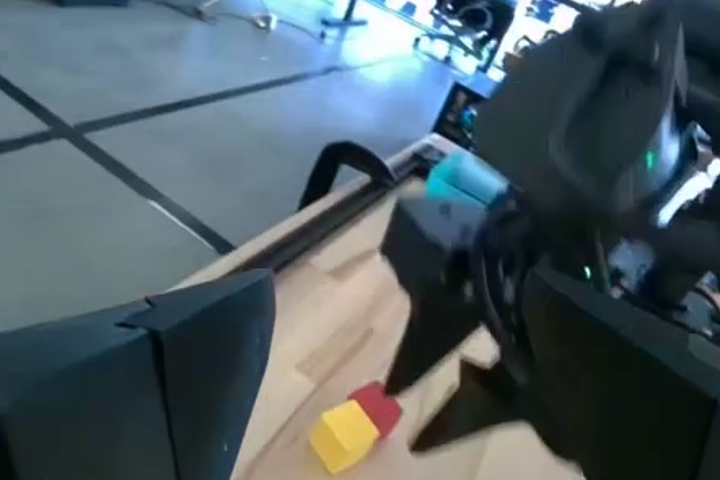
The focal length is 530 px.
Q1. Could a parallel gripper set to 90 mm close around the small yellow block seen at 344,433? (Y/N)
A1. Y

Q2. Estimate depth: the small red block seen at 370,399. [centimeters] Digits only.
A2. 37.3

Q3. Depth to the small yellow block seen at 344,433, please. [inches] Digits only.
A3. 13.5

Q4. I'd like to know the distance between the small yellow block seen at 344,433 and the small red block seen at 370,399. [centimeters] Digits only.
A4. 3.6

